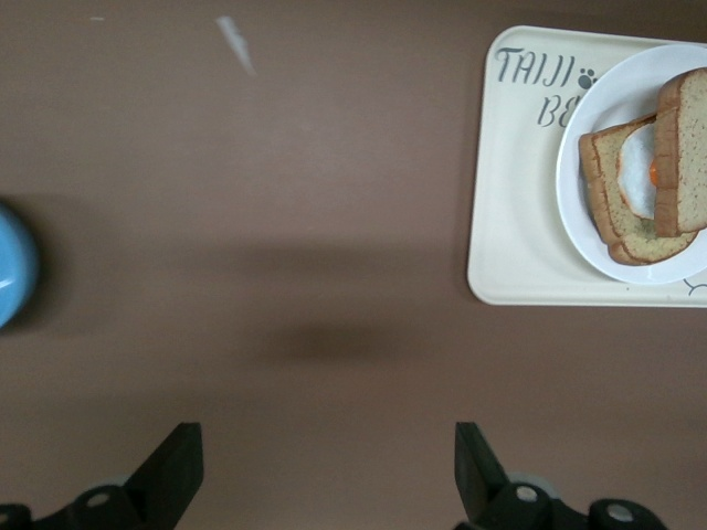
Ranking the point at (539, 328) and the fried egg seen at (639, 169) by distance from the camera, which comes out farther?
point at (539, 328)

